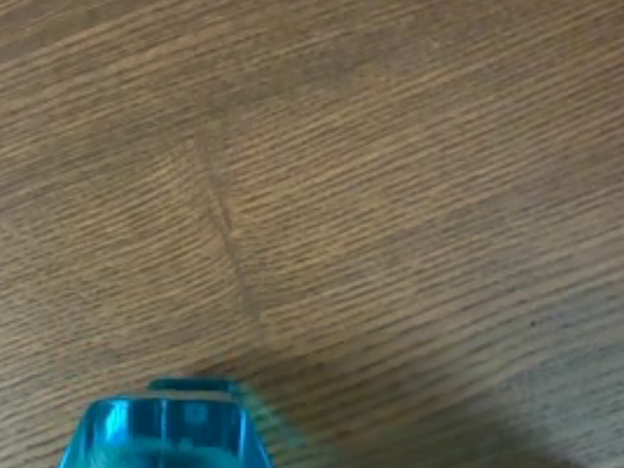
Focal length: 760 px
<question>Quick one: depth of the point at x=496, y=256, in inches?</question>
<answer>9</answer>
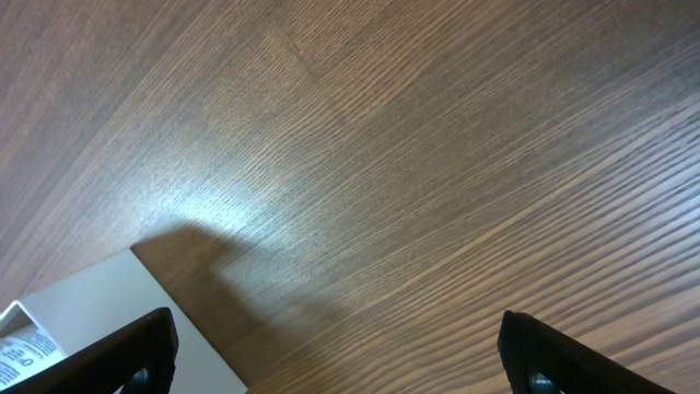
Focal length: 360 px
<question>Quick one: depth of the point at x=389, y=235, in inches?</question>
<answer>11</answer>
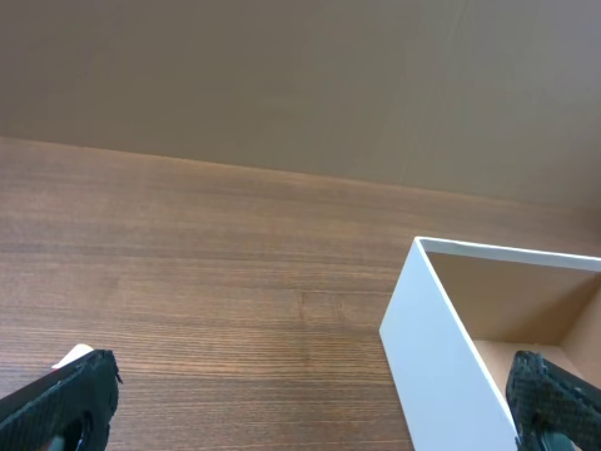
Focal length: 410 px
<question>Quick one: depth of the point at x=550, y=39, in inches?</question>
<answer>22</answer>
